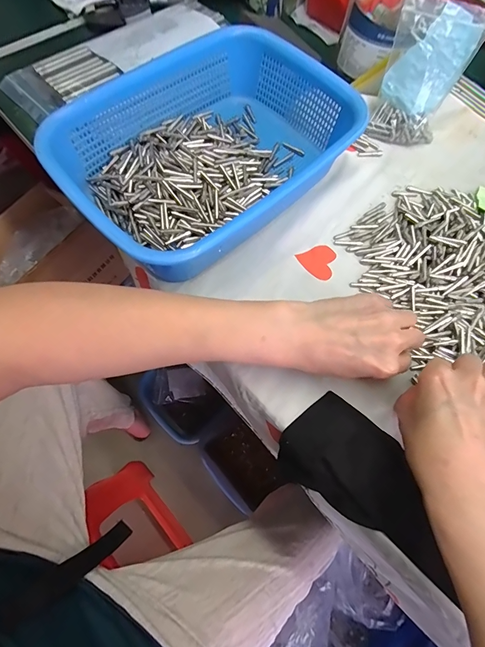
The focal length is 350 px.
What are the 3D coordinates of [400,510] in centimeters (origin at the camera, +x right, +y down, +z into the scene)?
(11.6, 13.7, 25.5)

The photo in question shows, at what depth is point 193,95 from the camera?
1.322ft

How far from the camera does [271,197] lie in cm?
29.3

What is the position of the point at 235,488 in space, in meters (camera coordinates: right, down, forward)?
(-0.017, 0.424, 0.892)

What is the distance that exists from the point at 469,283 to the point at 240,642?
48.5 cm

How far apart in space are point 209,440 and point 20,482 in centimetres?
47.6

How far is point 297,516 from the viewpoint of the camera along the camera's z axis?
584 mm

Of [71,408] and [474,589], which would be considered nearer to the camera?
[474,589]

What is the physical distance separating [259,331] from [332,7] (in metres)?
0.509

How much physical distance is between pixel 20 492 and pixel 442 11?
0.723 meters

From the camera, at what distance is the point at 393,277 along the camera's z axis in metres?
0.348

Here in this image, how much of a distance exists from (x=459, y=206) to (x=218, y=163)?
262 millimetres

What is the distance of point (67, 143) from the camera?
13.20 inches

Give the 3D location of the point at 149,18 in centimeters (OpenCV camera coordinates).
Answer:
(-12.7, -41.3, 47.1)

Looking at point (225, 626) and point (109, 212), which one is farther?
point (225, 626)

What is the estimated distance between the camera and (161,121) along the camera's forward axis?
400mm

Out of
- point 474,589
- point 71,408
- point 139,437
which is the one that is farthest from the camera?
point 139,437

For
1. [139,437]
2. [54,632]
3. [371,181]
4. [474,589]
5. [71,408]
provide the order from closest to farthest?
[474,589] → [54,632] → [371,181] → [71,408] → [139,437]

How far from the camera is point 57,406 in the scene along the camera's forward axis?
553 millimetres

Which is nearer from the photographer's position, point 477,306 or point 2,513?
point 477,306

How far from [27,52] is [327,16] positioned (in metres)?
0.417

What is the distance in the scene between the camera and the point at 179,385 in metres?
0.989

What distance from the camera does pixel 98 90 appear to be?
331 mm
